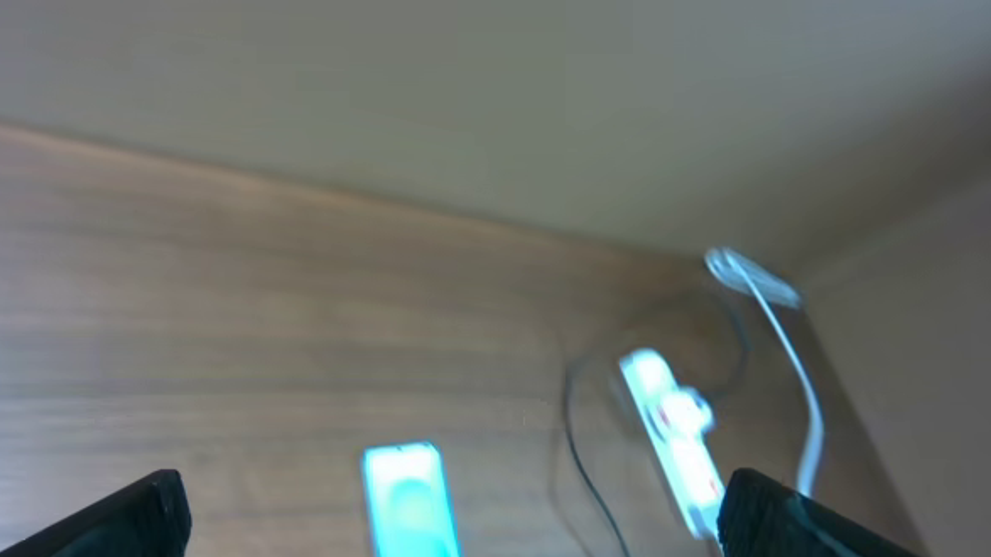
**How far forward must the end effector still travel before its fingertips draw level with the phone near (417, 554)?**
Around 23.6 cm

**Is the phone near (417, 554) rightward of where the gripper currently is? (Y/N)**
N

